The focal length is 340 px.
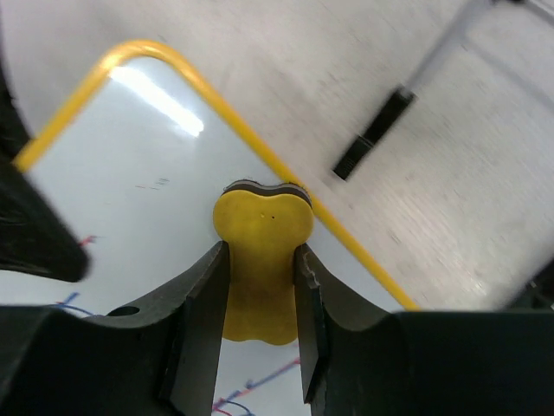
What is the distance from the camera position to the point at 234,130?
0.448ft

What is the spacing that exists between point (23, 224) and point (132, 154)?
0.177ft

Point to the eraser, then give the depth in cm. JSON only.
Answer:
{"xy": [262, 221], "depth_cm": 13.4}

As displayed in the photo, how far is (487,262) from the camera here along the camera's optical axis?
228mm

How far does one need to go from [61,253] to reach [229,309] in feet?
0.255

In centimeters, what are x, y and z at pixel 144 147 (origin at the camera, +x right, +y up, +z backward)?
(-5.4, 2.7, -13.9)

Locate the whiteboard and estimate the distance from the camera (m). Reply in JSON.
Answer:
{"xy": [147, 147], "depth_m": 0.139}

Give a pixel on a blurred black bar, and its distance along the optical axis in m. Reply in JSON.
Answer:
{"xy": [372, 144], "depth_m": 0.228}

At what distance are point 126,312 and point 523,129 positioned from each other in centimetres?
26.1

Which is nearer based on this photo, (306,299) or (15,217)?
(306,299)

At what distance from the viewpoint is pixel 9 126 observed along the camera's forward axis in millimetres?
142

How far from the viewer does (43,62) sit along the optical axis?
311 millimetres

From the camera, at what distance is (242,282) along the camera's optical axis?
14.3 cm

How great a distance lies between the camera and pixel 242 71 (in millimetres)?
269

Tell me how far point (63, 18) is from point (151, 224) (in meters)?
0.277

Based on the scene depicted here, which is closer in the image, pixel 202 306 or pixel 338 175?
pixel 202 306

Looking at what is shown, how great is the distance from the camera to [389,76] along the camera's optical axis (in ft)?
0.800

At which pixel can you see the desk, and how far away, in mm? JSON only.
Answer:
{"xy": [450, 224], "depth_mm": 234}

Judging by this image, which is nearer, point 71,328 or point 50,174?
point 71,328

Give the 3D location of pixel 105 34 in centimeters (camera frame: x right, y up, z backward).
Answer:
(-15.3, 15.9, -29.7)

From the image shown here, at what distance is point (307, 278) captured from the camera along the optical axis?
101mm
